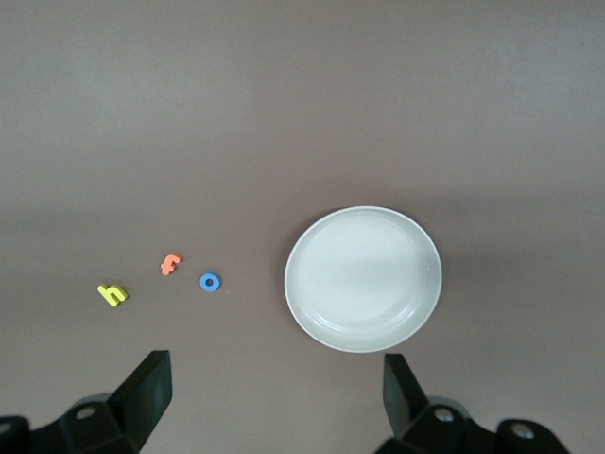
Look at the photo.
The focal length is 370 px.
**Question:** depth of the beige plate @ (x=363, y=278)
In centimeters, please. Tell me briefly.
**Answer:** Along the camera's viewing axis, the beige plate @ (x=363, y=278) is 47.9 centimeters out.

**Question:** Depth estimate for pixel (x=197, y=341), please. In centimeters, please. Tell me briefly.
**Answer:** Measured from the camera, pixel (x=197, y=341) is 50.8 centimeters away.

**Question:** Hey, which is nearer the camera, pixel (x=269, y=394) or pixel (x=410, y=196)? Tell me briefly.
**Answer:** Out of pixel (x=269, y=394) and pixel (x=410, y=196), closest to the camera is pixel (x=410, y=196).

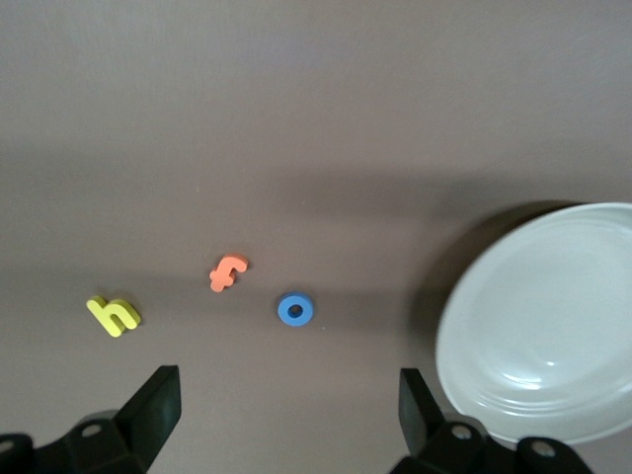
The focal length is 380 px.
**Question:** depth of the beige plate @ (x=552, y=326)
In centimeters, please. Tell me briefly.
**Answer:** Along the camera's viewing axis, the beige plate @ (x=552, y=326) is 28.8 centimeters out.

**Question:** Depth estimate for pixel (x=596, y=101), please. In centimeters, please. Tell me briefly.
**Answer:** Measured from the camera, pixel (x=596, y=101) is 23.9 centimeters away.

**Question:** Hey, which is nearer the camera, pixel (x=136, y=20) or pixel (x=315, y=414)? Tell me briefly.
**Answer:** Out of pixel (x=136, y=20) and pixel (x=315, y=414), closest to the camera is pixel (x=136, y=20).

